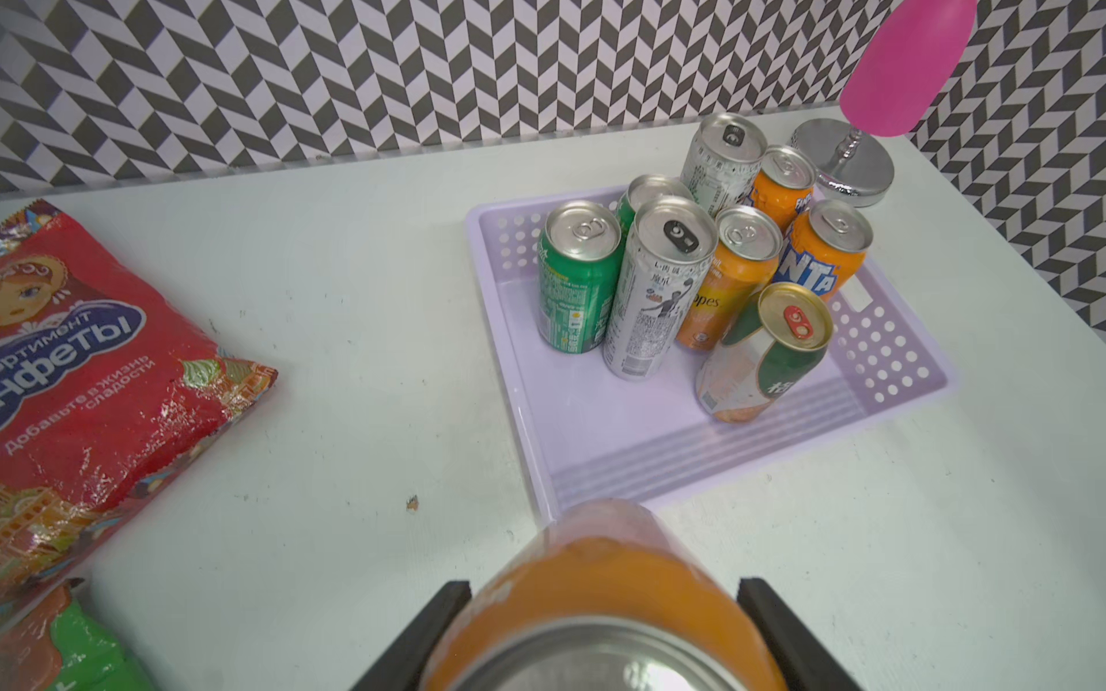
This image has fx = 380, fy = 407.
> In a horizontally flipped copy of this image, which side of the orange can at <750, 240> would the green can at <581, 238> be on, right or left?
right
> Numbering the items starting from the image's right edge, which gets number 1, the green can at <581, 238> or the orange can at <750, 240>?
the orange can
